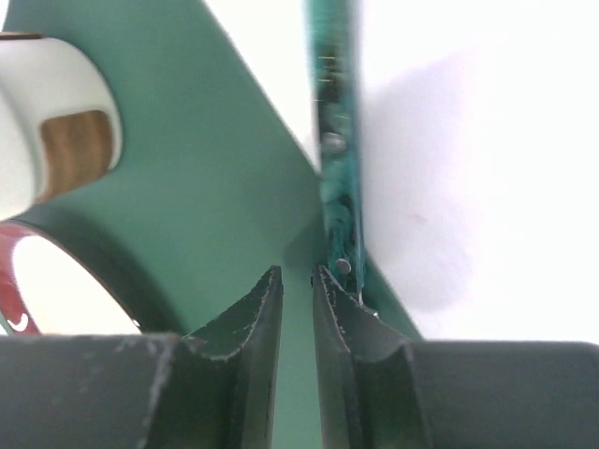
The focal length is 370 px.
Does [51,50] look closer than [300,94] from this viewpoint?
No

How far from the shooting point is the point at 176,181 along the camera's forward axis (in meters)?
0.169

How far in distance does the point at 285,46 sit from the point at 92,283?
192mm

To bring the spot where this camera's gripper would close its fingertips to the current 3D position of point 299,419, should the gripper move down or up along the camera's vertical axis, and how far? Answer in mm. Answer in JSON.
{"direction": "down", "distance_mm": 89}

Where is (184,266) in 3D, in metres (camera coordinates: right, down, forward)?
(-0.061, 0.019, 0.193)

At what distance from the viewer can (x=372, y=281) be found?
142mm

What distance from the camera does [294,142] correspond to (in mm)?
132

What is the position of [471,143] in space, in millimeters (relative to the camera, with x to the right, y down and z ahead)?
(49, -25, 105)

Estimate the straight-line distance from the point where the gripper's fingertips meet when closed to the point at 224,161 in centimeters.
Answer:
5.5

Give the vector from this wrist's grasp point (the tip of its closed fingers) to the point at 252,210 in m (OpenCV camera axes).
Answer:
(-0.019, -0.025, 0.005)

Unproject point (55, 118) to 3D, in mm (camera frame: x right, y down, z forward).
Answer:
(-96, -43, 141)

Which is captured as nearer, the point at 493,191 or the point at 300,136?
the point at 493,191

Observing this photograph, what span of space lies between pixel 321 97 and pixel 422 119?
32 millimetres

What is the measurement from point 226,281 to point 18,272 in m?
0.204

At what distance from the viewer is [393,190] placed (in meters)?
0.122

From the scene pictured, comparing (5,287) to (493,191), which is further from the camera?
(5,287)

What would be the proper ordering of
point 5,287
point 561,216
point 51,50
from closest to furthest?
point 561,216
point 51,50
point 5,287

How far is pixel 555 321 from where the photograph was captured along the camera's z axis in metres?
0.116

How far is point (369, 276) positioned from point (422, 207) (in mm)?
36

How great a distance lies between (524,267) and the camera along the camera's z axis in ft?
0.371

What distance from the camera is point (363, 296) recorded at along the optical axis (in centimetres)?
14.7

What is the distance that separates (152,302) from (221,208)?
0.312 ft

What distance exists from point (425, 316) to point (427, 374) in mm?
114

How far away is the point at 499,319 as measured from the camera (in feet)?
0.408

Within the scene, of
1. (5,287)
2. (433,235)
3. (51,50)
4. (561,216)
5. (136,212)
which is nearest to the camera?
(561,216)

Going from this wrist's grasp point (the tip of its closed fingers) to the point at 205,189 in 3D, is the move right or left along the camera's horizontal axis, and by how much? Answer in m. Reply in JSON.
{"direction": "left", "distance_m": 0.041}

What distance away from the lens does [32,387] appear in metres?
0.031
